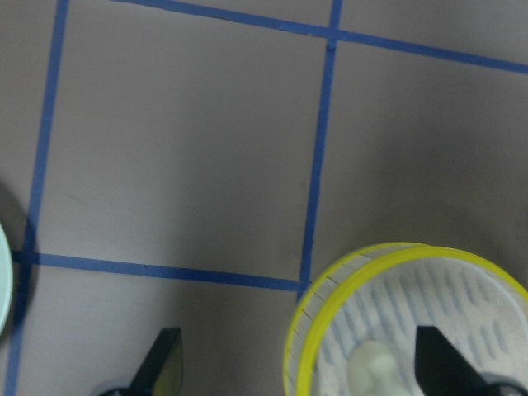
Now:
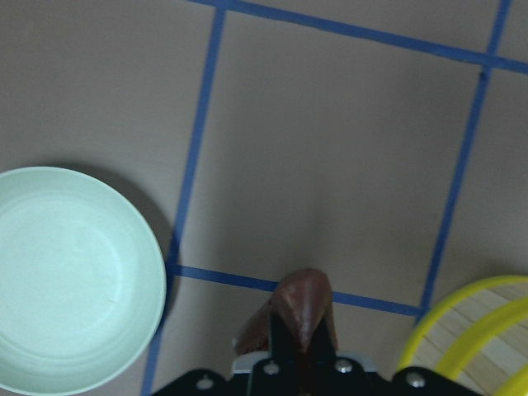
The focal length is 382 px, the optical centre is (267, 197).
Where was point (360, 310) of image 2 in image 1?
[237, 291]
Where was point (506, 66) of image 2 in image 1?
[350, 38]
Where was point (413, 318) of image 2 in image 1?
[295, 293]
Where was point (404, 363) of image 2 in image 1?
[285, 341]
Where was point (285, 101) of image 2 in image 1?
[136, 83]
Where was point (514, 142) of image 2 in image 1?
[369, 107]
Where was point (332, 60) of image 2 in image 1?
[181, 41]
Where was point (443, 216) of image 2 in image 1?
[310, 185]
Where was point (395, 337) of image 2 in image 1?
[278, 317]
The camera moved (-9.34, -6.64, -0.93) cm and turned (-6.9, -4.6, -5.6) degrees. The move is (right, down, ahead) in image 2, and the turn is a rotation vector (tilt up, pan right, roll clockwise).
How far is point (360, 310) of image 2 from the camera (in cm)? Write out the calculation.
In image 1: (237, 291)
Lens distortion: small
Without the rotation = (237, 291) rotated by (6.9, 4.6, 5.6) degrees = (261, 241)
Shift in x = 261 - 360 = -99 px
Pixels from centre = 261 - 267 = -6 px
Depth = (focal length × move right - pixels from centre × move ahead) / shift = (382 × (-9.34) - (-6) × (-0.93)) / (-99) = (-3567.88 - 5.58) / (-99) = -3573.46 / (-99) = 36.1 cm
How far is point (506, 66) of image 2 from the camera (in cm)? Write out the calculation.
In image 1: (350, 38)
Lens distortion: small
Without the rotation = (350, 38) rotated by (6.9, 4.6, 5.6) degrees = (408, -12)
Shift in x = 408 - 506 = -98 px
Pixels from centre = 408 - 267 = 141 px
Depth = (focal length × move right - pixels from centre × move ahead) / shift = (382 × (-9.34) - 141 × (-0.93)) / (-98) = (-3567.88 - (-131.13)) / (-98) = -3436.75 / (-98) = 35.1 cm
